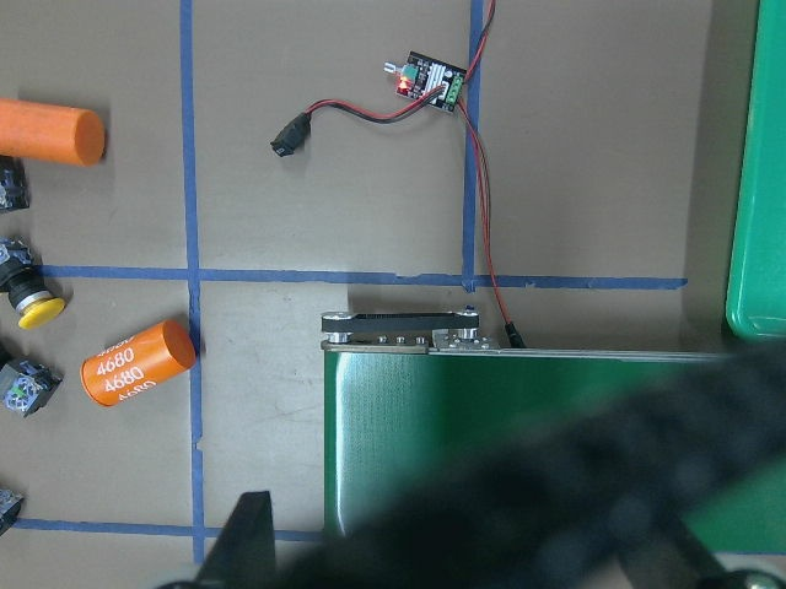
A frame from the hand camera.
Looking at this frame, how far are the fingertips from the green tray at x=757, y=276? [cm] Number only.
43.4
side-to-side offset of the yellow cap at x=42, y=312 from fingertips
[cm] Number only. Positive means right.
-31.2
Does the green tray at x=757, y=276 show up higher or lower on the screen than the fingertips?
higher
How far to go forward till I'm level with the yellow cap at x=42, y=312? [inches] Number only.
12.5
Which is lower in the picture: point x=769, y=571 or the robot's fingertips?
point x=769, y=571
